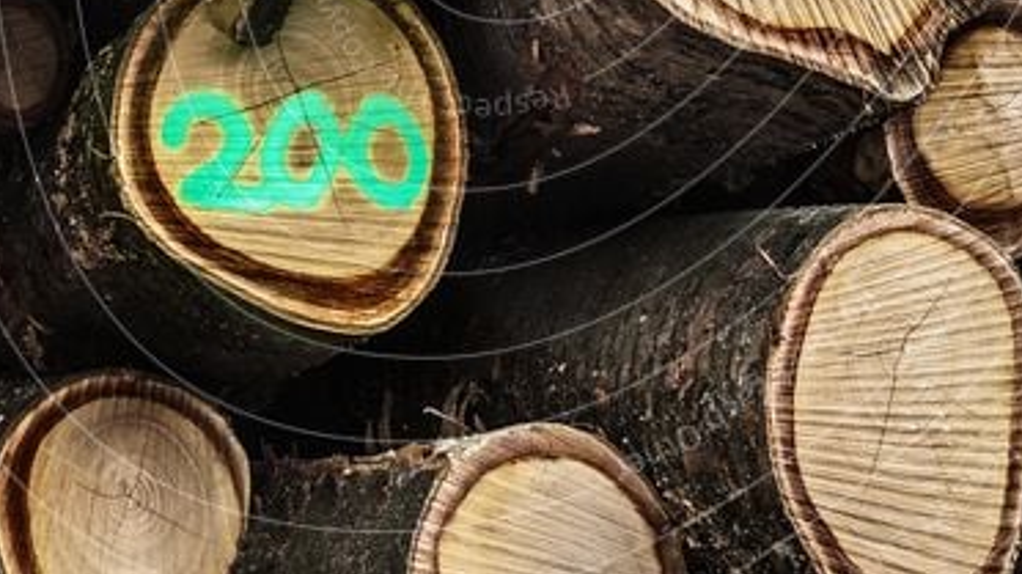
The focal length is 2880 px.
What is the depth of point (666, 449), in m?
2.607
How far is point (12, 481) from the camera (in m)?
2.529
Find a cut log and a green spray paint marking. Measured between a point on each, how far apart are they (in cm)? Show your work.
Cut log: pixel (778, 407), depth ≈ 254.1 cm
Green spray paint marking: pixel (278, 152), depth ≈ 255.1 cm
Difference across the image ≈ 49.6 cm
Depth difference = 255.1 − 254.1 = 1.0 cm
Distance = √(difference across the image² + depth difference²) = √(49.6² + 1.0²) = 49.6 cm
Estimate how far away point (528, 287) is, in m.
2.842
